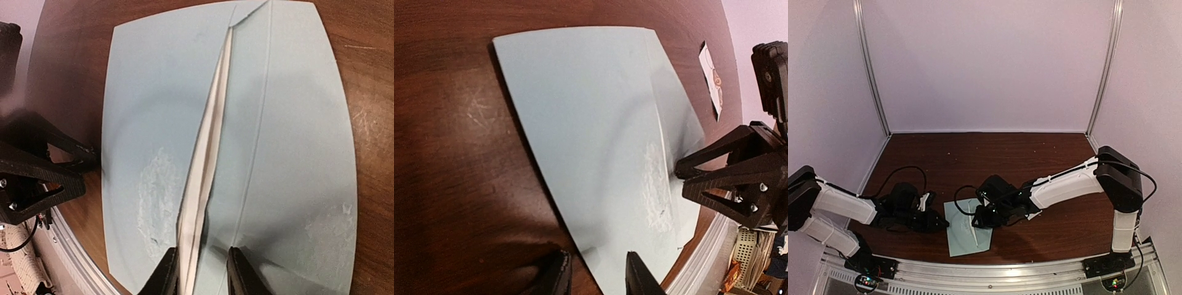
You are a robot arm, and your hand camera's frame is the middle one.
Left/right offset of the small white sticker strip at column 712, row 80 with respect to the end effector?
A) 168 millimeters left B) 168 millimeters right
B) 168 millimeters right
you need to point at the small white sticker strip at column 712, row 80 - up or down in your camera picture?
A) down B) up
B) up
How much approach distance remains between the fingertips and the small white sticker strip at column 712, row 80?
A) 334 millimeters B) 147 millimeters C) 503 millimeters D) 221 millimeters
D) 221 millimeters
